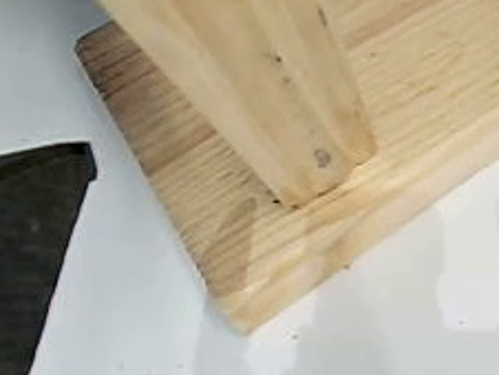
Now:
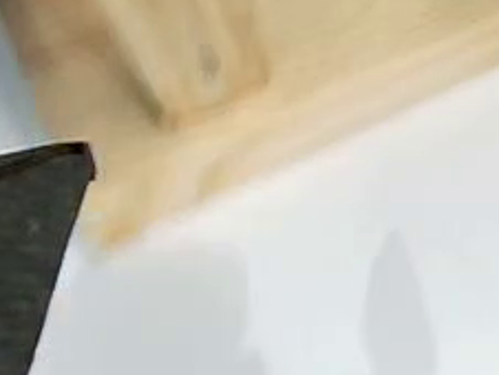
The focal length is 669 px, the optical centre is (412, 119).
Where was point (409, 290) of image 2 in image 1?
out of view
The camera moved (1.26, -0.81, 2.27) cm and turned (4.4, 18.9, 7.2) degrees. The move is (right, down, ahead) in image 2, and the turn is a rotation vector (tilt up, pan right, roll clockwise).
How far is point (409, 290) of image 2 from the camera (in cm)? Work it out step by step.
Same point in image 1: out of view, so can't triangulate
Estimated depth ≈ 20.8 cm
